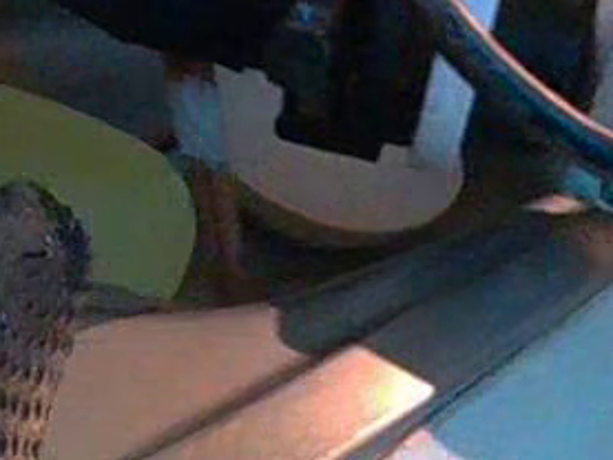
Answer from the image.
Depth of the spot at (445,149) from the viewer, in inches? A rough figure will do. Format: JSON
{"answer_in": 8}
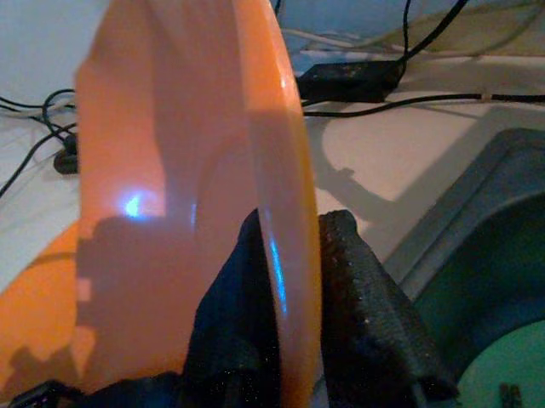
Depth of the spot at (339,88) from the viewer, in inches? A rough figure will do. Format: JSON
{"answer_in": 18}
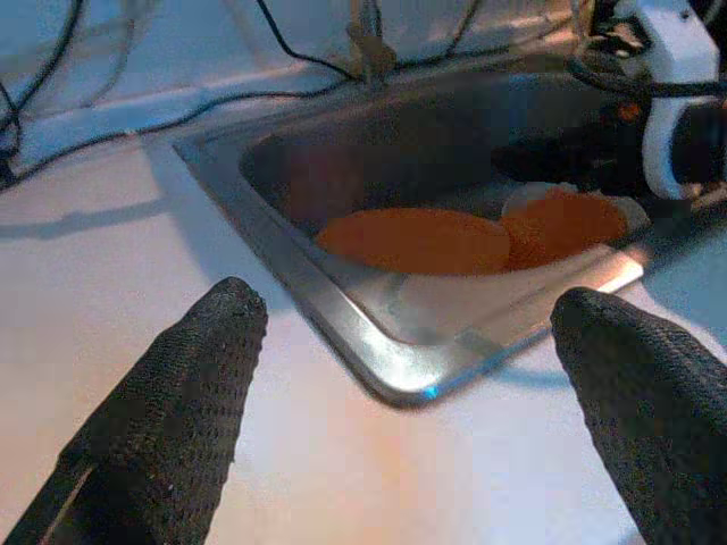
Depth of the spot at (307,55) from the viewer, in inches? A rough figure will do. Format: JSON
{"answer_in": 22}
